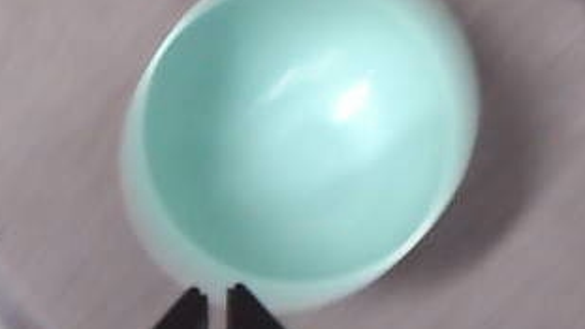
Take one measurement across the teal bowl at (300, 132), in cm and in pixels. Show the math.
Real span ~ 12.0 cm
Edges: (171, 34), (428, 227)
Span in the image = sqrt((428 - 171)**2 + (227 - 34)**2) = 321 px
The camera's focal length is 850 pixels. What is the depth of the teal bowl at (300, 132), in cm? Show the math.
Depth = focal length * real span / span in the image = 850 * 12.0 / 321 = 31.8 cm
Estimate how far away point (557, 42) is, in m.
0.336
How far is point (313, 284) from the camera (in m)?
0.287
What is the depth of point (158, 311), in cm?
34.6
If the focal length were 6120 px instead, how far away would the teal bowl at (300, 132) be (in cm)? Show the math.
Depth = focal length * real span / span in the image = 6120 * 12.0 / 321 = 228.8 cm
